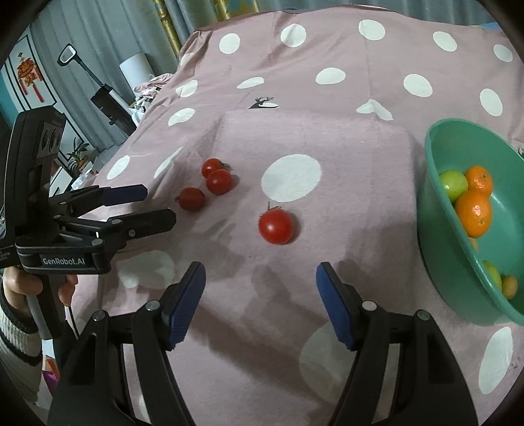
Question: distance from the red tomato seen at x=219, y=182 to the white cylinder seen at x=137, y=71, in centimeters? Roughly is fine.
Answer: 112 centimeters

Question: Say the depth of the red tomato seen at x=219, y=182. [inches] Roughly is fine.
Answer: 9 inches

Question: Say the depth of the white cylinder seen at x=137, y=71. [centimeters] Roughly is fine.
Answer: 73 centimeters

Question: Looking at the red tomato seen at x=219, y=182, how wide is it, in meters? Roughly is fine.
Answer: 0.03 meters

